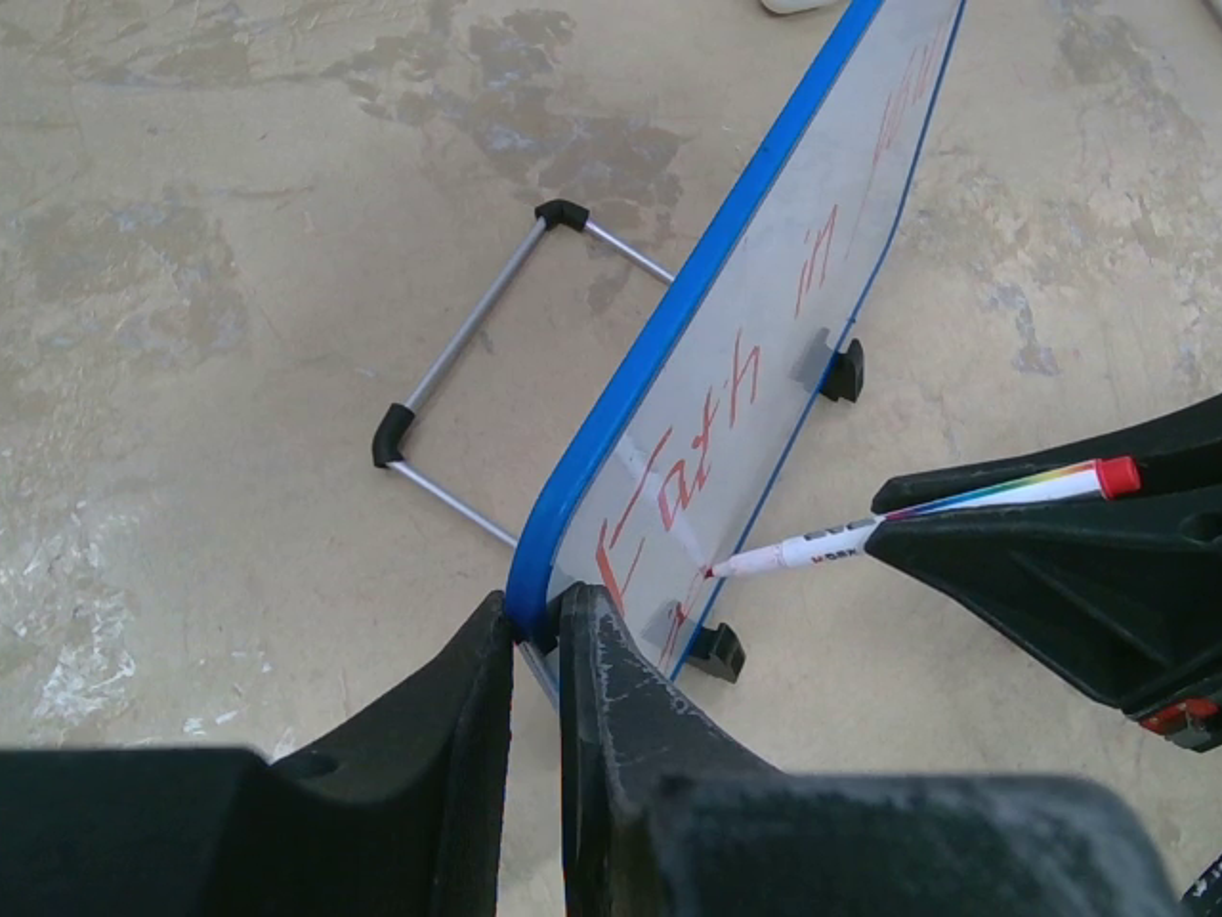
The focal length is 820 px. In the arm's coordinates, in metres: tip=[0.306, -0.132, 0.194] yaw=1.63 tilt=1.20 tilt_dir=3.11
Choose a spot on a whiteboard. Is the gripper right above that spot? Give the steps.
Whiteboard: at (619, 533)
Spot straight below the gripper: (456, 686)
Offset right in the picture ≈ 0.013 m
Offset up in the picture ≈ 0.013 m
Picture right, in the arm's axes = (cos(yaw), sin(yaw)) = (cos(1.63), sin(1.63)) = (-0.059, 0.998)
Picture up, in the arm's axes = (-sin(yaw), cos(yaw)) = (-0.998, -0.059)
Move = offset right * picture right + offset up * picture up = 0.013 * (-0.059, 0.998) + 0.013 * (-0.998, -0.059) = (-0.014, 0.012) m
Target = tip + move = (0.306, -0.132) + (-0.014, 0.012) = (0.292, -0.120) m
Distance to move = sqrt((-0.014)^2 + 0.012^2) = 0.018 m
Lined up (within 0.02 m)? 0.018 < 0.02, so yes
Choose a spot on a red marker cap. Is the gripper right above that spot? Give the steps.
Red marker cap: at (1119, 472)
Spot straight below the gripper: (456, 686)
Offset right in the picture ≈ 0.144 m
Offset up in the picture ≈ 0.040 m
Picture right, in the arm's axes = (cos(yaw), sin(yaw)) = (cos(1.63), sin(1.63)) = (-0.059, 0.998)
Picture up, in the arm's axes = (-sin(yaw), cos(yaw)) = (-0.998, -0.059)
Move = offset right * picture right + offset up * picture up = 0.144 * (-0.059, 0.998) + 0.040 * (-0.998, -0.059) = (-0.048, 0.141) m
Target = tip + move = (0.306, -0.132) + (-0.048, 0.141) = (0.258, 0.009) m
Distance to move = sqrt((-0.048)^2 + 0.141^2) = 0.149 m
Lined up (within 0.02 m)? 0.149 >= 0.02, so no
